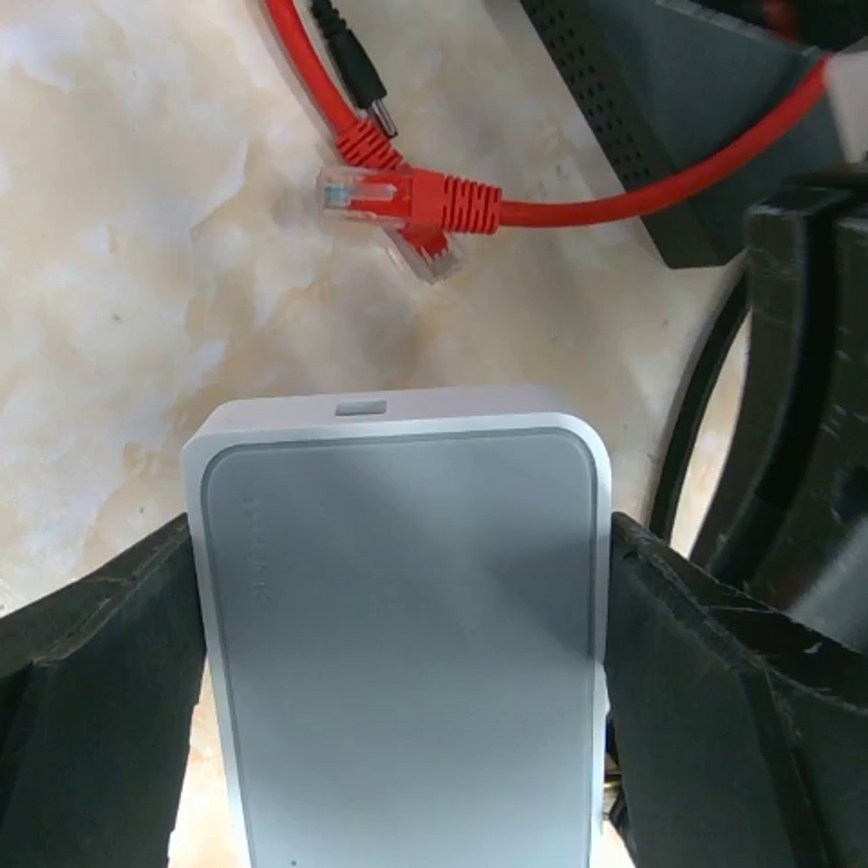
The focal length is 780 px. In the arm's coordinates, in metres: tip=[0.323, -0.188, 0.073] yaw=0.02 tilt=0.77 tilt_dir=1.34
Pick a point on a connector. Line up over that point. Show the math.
Connector: at (348, 55)
Spot straight below the gripper: (396, 535)
Gap right in the image ≈ 0.001 m
Gap up in the image ≈ 0.105 m
Image right, in the arm's axes = (cos(yaw), sin(yaw)) = (cos(0.02), sin(0.02)) = (1.000, 0.020)
Image up, in the arm's axes = (-sin(yaw), cos(yaw)) = (-0.020, 1.000)
Move = gap right × image right + gap up × image up = 0.001 × (1.000, 0.020) + 0.105 × (-0.020, 1.000) = (-0.001, 0.105) m
New position = tip + move = (0.323, -0.188) + (-0.001, 0.105) = (0.322, -0.083) m
Length of the move = √((-0.001)² + 0.105²) = 0.105 m
Lined up to begin with (within 0.02 m)? 0.105 ≥ 0.02, so no
